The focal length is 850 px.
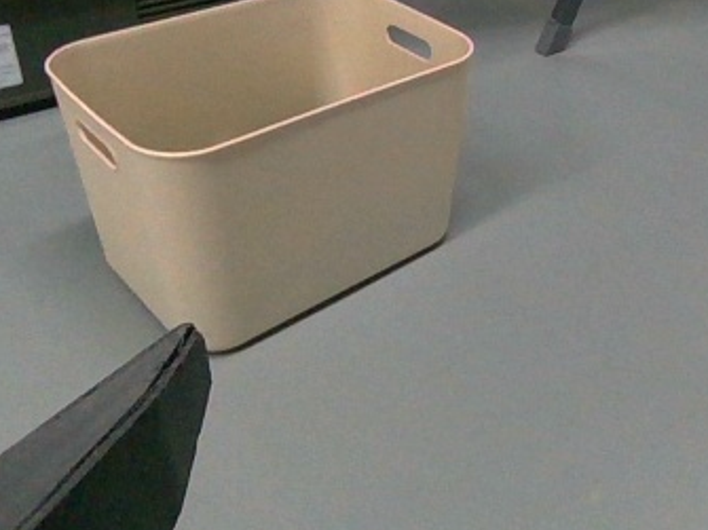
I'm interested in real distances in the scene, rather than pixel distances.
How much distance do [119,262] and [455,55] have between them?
16.54 inches

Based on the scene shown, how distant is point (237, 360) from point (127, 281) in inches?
6.12

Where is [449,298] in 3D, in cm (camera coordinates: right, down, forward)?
(10.6, 3.7, 92.9)

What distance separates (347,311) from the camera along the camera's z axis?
91.3 cm

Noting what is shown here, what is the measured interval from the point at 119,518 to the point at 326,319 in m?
0.82

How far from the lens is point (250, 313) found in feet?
2.79

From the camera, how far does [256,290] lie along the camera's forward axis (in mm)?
843

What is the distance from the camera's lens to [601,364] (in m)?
0.84

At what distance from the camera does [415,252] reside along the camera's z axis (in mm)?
970

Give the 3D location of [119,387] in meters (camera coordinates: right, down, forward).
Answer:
(-0.023, 0.012, 0.089)

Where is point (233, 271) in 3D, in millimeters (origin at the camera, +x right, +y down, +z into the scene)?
(-110, 5, 816)

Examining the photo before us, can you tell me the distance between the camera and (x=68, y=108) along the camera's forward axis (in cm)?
81.0

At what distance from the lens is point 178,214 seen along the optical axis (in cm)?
76.2

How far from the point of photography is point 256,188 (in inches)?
30.34

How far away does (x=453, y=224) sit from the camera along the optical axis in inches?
41.11
